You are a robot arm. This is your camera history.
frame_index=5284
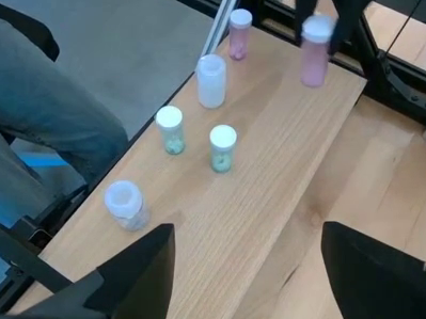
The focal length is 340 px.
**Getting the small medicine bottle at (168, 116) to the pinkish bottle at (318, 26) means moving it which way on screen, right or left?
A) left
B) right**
B

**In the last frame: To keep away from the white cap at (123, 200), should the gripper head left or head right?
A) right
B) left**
A

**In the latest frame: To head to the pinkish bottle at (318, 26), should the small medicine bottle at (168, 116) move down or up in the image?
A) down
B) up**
B

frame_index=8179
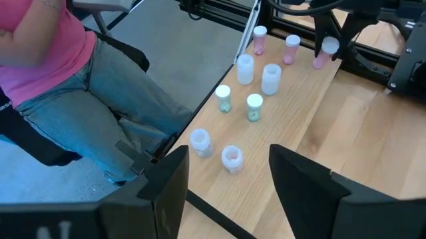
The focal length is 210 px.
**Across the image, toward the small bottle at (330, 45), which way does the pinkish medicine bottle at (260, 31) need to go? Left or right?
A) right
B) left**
A

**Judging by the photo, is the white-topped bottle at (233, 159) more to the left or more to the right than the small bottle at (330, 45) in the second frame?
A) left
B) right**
A

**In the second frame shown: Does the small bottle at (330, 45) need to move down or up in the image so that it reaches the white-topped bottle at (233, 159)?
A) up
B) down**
B

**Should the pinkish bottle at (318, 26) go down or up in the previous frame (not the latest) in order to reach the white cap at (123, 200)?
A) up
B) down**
B

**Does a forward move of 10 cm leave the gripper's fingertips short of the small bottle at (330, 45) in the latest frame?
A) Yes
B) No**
A

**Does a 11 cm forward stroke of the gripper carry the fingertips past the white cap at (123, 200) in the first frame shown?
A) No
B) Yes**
A

